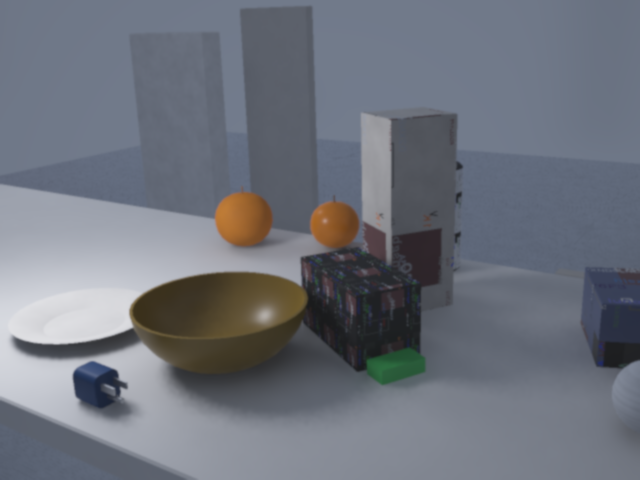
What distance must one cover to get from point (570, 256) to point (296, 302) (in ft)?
8.530

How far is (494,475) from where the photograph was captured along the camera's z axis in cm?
50.1

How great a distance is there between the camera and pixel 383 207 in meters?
0.746

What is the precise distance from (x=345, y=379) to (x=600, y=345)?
0.228m

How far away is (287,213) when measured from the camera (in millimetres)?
3434

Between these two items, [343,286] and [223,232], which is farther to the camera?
[223,232]

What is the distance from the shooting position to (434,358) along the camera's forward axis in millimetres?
673

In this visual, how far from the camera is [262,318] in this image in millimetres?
733

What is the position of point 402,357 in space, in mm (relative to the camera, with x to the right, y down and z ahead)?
(74, 105, 646)

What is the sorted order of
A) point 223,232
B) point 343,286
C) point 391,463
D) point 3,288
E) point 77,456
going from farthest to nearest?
1. point 223,232
2. point 3,288
3. point 343,286
4. point 77,456
5. point 391,463

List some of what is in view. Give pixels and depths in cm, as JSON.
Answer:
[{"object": "box", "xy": [360, 305], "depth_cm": 63.3}, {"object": "bowl", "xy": [219, 316], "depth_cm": 74.3}]

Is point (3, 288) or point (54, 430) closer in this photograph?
point (54, 430)

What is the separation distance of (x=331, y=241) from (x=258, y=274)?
0.246 metres

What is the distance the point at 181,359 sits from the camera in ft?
2.018

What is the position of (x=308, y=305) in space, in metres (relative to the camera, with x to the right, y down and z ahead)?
(-0.012, 0.067, 0.736)

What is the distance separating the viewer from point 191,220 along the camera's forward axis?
1160 mm

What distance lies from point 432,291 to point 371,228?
9.4 centimetres

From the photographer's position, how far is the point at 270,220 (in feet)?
3.303
